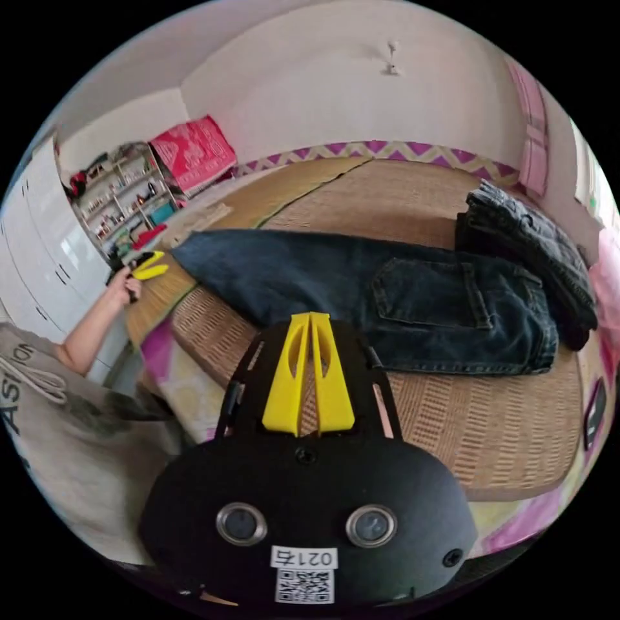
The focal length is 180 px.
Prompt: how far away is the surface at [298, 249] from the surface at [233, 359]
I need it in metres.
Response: about 0.304m

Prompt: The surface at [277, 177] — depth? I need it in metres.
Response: about 1.237m

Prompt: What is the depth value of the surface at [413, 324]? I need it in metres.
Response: about 0.267m

